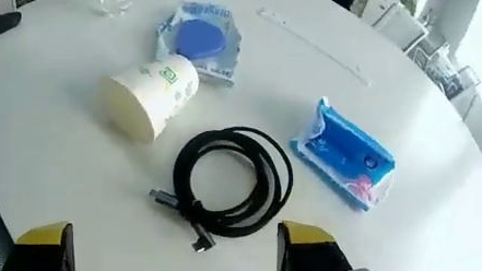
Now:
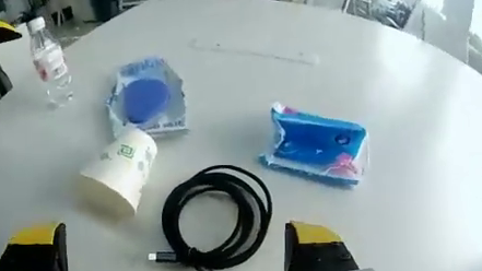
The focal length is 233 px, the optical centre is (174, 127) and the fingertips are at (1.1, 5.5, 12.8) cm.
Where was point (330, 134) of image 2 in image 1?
[362, 151]
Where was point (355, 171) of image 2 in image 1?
[370, 197]
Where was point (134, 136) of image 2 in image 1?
[181, 64]
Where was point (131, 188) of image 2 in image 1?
[159, 113]
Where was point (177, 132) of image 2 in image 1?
[222, 81]
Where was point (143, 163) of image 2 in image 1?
[181, 94]
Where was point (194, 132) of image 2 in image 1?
[237, 89]
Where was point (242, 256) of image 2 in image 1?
[243, 229]
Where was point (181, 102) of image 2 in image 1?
[234, 56]
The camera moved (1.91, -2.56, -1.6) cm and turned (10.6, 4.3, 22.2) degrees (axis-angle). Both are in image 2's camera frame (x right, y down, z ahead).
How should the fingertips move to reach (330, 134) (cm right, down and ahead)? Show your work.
Match in image 1: (362, 151)
Lens distortion: too large to triangulate
Estimated depth ~ 23.3 cm
Right of the camera ~ 18.6 cm
Down from the camera ~ 0.9 cm
Offset = (right, down, depth) - fingertips = (18.6, 0.9, 23.3) - (1.1, 5.5, 12.8) = (17.5, -4.6, 10.5) cm
If I closed now, would that point be between the fingertips? no
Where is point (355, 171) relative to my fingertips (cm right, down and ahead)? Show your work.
Match in image 1: (370, 197)
Lens distortion: too large to triangulate
Estimated depth ~ 21.2 cm
Right of the camera ~ 21.6 cm
Down from the camera ~ 5.3 cm
Offset = (right, down, depth) - fingertips = (21.6, 5.3, 21.2) - (1.1, 5.5, 12.8) = (20.5, -0.2, 8.4) cm
If I closed now, would that point be between the fingertips? no
